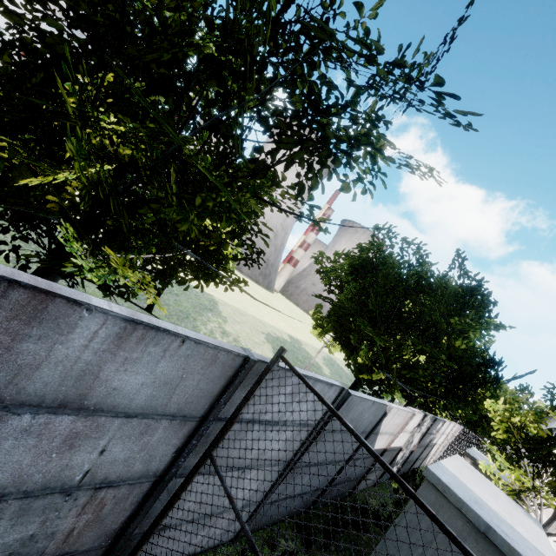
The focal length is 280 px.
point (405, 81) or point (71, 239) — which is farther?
point (71, 239)

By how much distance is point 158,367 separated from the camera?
2672 mm

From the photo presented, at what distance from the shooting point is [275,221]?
7956 cm

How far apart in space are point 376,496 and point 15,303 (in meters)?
13.8

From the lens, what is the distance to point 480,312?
11.9 meters

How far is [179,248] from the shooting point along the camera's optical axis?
482 cm

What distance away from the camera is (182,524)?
413 cm

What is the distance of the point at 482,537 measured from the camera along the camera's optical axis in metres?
4.59

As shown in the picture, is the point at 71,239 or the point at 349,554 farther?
the point at 349,554

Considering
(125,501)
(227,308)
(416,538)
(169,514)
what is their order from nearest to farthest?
(125,501) < (169,514) < (416,538) < (227,308)

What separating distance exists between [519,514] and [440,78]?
10.0m

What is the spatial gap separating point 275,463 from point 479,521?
3.49 meters

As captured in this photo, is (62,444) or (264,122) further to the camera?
(264,122)

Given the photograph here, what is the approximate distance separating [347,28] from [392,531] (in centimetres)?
876

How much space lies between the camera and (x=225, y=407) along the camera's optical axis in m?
3.54

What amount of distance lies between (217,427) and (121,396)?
1520mm

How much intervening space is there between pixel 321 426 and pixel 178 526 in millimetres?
2807

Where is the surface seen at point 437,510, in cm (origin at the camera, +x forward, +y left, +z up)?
(503, -288, -420)

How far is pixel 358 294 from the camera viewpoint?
12008 mm

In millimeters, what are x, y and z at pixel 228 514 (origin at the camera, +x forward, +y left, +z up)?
(4875, 876, -4151)

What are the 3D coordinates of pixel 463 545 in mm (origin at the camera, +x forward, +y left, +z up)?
(1935, -1291, -1859)

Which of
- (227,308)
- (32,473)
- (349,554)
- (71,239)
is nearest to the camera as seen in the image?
(32,473)

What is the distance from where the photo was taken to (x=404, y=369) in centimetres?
1243
